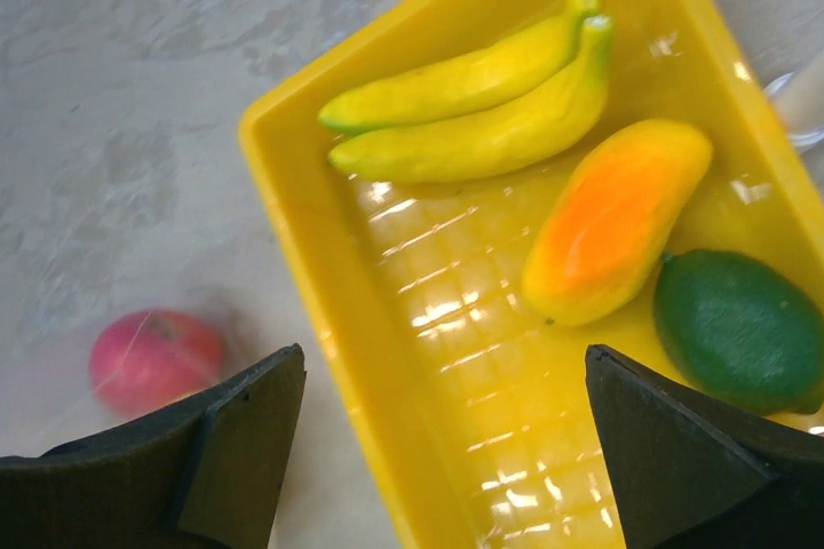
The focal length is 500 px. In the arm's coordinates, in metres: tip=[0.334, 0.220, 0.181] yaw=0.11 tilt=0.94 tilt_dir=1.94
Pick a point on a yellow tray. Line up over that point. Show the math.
Yellow tray: at (460, 376)
Where the gripper would land: (538, 345)
Offset right in the image ≈ -0.049 m
Offset up in the image ≈ -0.020 m
Image right, in the arm's axes = (cos(yaw), sin(yaw)) = (cos(0.11), sin(0.11)) = (0.994, 0.110)
Image up, in the arm's axes = (-sin(yaw), cos(yaw)) = (-0.110, 0.994)
Move = offset right * image right + offset up * image up = -0.049 * (0.994, 0.110) + (-0.020) * (-0.110, 0.994) = (-0.047, -0.025) m
Target = tip + move = (0.334, 0.220) + (-0.047, -0.025) = (0.287, 0.195) m
Length of the move = sqrt((-0.047)^2 + (-0.025)^2) = 0.053 m
Lined up before the move (within 0.02 m)? 0.053 >= 0.02, so no
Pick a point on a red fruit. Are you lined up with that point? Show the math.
Red fruit: at (157, 353)
Where the gripper would land: (538, 345)
Offset right in the image ≈ -0.224 m
Offset up in the image ≈ -0.004 m
Image right, in the arm's axes = (cos(yaw), sin(yaw)) = (cos(0.11), sin(0.11)) = (0.994, 0.110)
Image up, in the arm's axes = (-sin(yaw), cos(yaw)) = (-0.110, 0.994)
Move = offset right * image right + offset up * image up = -0.224 * (0.994, 0.110) + (-0.004) * (-0.110, 0.994) = (-0.222, -0.029) m
Target = tip + move = (0.334, 0.220) + (-0.222, -0.029) = (0.112, 0.191) m
Length of the move = sqrt((-0.222)^2 + (-0.029)^2) = 0.224 m
Lined up (within 0.02 m)? 0.224 >= 0.02, so no
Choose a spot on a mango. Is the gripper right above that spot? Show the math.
Mango: at (604, 231)
Where the gripper would land: (538, 345)
Offset right in the image ≈ 0.043 m
Offset up in the image ≈ 0.058 m
Image right, in the arm's axes = (cos(yaw), sin(yaw)) = (cos(0.11), sin(0.11)) = (0.994, 0.110)
Image up, in the arm's axes = (-sin(yaw), cos(yaw)) = (-0.110, 0.994)
Move = offset right * image right + offset up * image up = 0.043 * (0.994, 0.110) + 0.058 * (-0.110, 0.994) = (0.036, 0.062) m
Target = tip + move = (0.334, 0.220) + (0.036, 0.062) = (0.370, 0.282) m
Length of the move = sqrt(0.036^2 + 0.062^2) = 0.072 m
Lined up (within 0.02 m)? 0.072 >= 0.02, so no
